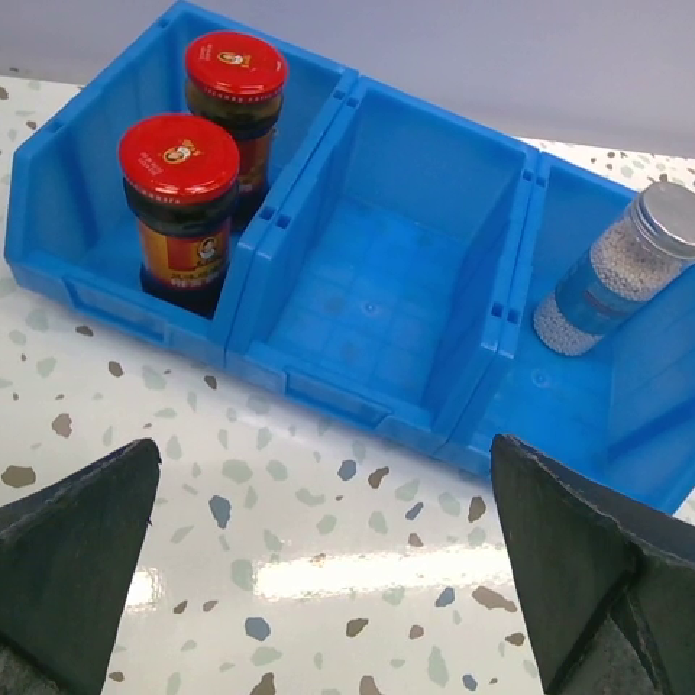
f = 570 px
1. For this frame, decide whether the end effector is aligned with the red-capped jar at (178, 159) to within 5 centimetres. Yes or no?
No.
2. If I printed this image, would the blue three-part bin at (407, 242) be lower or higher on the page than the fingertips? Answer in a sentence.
In the image, the blue three-part bin at (407, 242) appears higher than the fingertips.
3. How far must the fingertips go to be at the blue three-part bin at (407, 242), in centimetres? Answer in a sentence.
From the end effector fingertips to the blue three-part bin at (407, 242) it is 38.2 centimetres.
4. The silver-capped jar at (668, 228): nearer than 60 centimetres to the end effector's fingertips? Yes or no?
Yes.
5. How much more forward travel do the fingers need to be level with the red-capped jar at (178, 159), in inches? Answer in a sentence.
Counting only the direction the gripper points, the red-capped jar at (178, 159) is ahead of the jaw tips by 8.2 inches.
